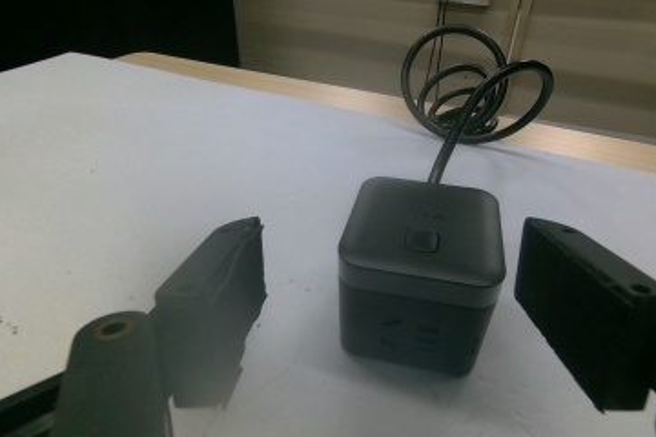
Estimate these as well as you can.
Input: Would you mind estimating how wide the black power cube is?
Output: roughly 54mm
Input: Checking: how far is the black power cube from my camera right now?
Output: roughly 143mm
